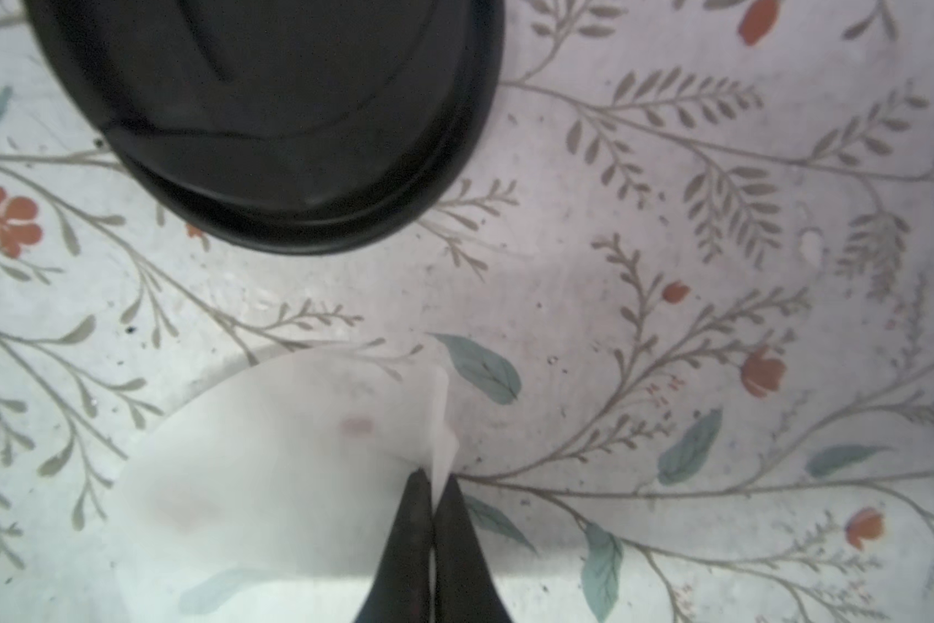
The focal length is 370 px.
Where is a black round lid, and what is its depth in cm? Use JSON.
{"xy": [284, 91], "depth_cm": 6.6}
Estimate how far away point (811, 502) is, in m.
0.106
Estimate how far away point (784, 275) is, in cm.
9.5
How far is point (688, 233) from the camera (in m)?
0.092
